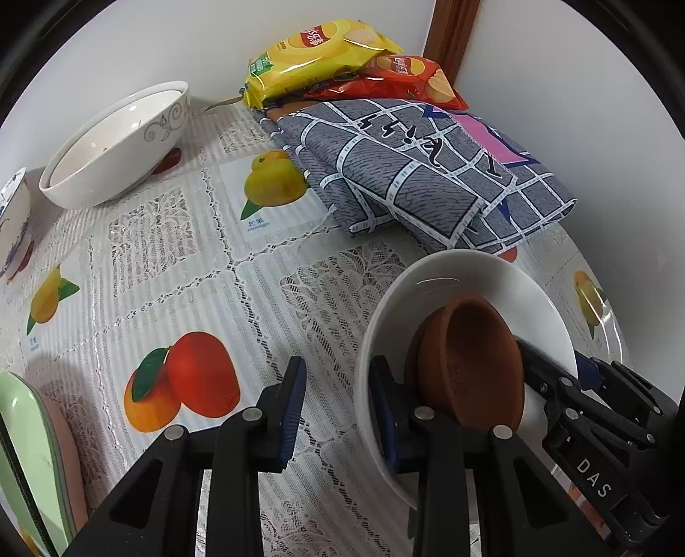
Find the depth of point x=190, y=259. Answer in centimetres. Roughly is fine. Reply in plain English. Relative to the camera, point x=190, y=259 sits at a depth of 16 centimetres.
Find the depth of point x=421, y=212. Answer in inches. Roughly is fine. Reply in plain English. Along the camera's viewing axis, point x=421, y=212 is 5 inches out.
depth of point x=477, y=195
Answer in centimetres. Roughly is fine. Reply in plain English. The range from the camera to point x=477, y=195 is 18 centimetres.
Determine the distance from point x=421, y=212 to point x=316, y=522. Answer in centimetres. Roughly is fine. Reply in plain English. Taking depth into account, point x=421, y=212 and point x=316, y=522 are 17 centimetres apart.
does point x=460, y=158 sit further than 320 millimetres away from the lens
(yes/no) no
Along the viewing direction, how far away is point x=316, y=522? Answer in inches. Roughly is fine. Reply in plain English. Point x=316, y=522 has a depth from the camera of 4 inches.
